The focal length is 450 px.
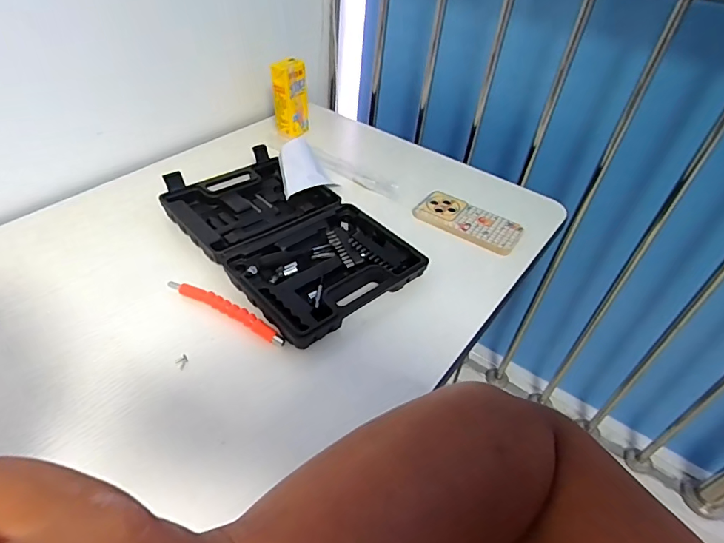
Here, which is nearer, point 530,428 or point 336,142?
point 530,428

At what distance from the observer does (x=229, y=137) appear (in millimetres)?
907

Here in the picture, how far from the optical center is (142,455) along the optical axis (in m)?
0.401

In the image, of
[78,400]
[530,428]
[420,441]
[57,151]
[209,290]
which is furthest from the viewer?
[57,151]

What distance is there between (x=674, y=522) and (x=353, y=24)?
1078mm

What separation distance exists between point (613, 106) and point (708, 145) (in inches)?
6.14

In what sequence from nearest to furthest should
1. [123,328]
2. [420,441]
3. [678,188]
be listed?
[420,441] < [123,328] < [678,188]

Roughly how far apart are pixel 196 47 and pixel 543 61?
2.038 ft

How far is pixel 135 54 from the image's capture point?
2.388 ft

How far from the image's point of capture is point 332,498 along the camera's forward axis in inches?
6.13

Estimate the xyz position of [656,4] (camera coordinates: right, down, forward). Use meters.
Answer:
(0.437, -0.396, 0.664)

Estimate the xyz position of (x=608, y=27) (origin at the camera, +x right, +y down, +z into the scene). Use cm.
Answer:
(41.1, -40.8, 74.6)

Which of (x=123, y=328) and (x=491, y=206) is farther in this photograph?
(x=491, y=206)

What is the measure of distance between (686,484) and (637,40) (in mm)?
1025

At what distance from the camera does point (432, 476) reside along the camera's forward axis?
18.9 cm

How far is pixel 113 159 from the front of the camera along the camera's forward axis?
2.427 ft

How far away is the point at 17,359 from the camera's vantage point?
0.454 m

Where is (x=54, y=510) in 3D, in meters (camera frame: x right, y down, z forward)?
(-0.062, 0.048, 0.089)

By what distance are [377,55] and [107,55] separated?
529mm

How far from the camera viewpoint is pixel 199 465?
0.403m

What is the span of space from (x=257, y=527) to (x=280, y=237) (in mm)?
478

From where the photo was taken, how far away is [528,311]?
110.9 centimetres

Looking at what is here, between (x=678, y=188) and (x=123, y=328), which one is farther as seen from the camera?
(x=678, y=188)
